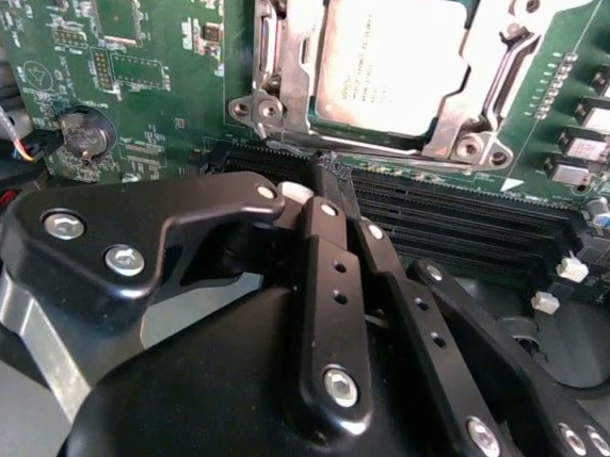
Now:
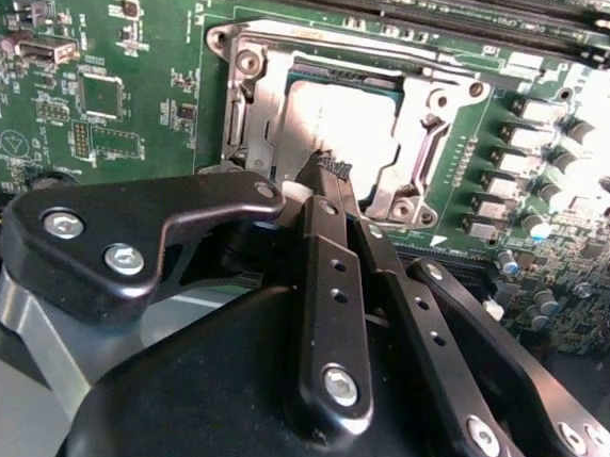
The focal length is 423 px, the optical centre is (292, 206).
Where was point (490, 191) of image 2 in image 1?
[586, 124]
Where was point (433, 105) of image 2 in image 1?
[519, 12]
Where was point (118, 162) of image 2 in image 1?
[144, 94]
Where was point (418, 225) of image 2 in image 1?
[487, 166]
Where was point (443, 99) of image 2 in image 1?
[533, 2]
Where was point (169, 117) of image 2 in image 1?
[192, 40]
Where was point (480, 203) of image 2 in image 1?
[571, 141]
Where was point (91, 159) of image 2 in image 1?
[115, 91]
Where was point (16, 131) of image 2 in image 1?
[37, 62]
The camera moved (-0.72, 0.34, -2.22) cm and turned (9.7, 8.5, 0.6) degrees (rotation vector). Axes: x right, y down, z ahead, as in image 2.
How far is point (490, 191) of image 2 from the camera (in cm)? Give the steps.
In image 1: (586, 124)
Lens distortion: small
Without the rotation = (586, 124) rotated by (-9.7, -8.5, -0.6) degrees = (497, 198)
Disparity in x = 497 - 490 = 7 px, too small to triangulate
Estimated depth ~ 16.5 cm
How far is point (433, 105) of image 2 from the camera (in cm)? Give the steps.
In image 1: (519, 12)
Lens distortion: small
Without the rotation = (519, 12) rotated by (-9.7, -8.5, -0.6) degrees = (432, 100)
Disparity in y = 100 - 105 = -5 px, too small to triangulate
Estimated depth ~ 15.0 cm
